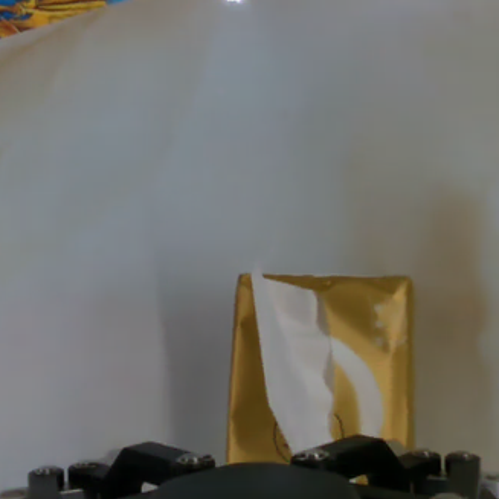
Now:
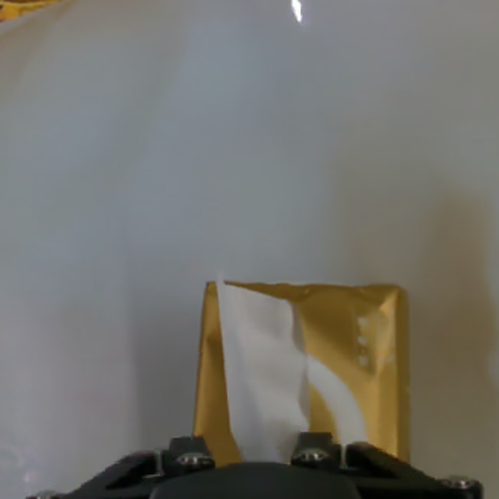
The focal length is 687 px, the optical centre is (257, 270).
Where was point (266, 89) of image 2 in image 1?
[282, 97]
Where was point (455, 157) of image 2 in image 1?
[453, 162]
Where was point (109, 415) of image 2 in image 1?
[142, 393]
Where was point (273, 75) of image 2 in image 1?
[289, 85]
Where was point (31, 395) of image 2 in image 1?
[69, 375]
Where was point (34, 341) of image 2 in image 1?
[70, 326]
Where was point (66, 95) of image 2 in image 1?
[95, 99]
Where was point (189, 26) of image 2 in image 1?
[211, 38]
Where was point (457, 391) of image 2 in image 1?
[454, 368]
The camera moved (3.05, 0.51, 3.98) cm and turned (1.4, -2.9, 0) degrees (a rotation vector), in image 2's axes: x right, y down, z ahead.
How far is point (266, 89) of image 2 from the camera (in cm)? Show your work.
Match in image 1: (282, 97)
Lens distortion: small
With the camera's turn undone = (282, 97) rotated by (-1.4, 2.9, 0) degrees = (317, 114)
Disparity in x = 317 - 266 = 51 px
Pixels from centre = 317 - 257 = 60 px
Depth = (focal length * move right - pixels from centre * move ahead) / disparity = (687 * 3.05 - 60 * 3.98) / 51 = (2095.35 - 238.8) / 51 = 1856.55 / 51 = 36.4 cm
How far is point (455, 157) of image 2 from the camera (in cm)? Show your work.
Match in image 1: (453, 162)
Lens distortion: small
With the camera's turn undone = (453, 162) rotated by (-1.4, 2.9, 0) degrees = (490, 178)
Disparity in x = 490 - 455 = 35 px
Pixels from centre = 490 - 257 = 233 px
Depth = (focal length * move right - pixels from centre * move ahead) / disparity = (687 * 3.05 - 233 * 3.98) / 35 = (2095.35 - 927.34) / 35 = 1168.01 / 35 = 33.4 cm
